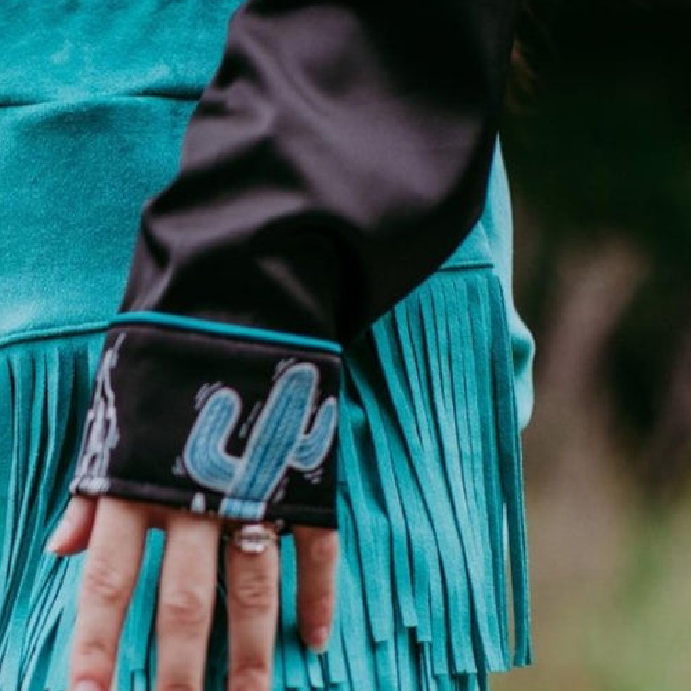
range to the piping trim on cuff at pixel [224, 328]:
1.14 m
distance camera to the embroidered cuff at pixel [214, 419]:
1.14 m
the spot at pixel [42, 235] camera distance:
1.30 m
sensor-to-spot at pixel [49, 288] distance:
1.29 m
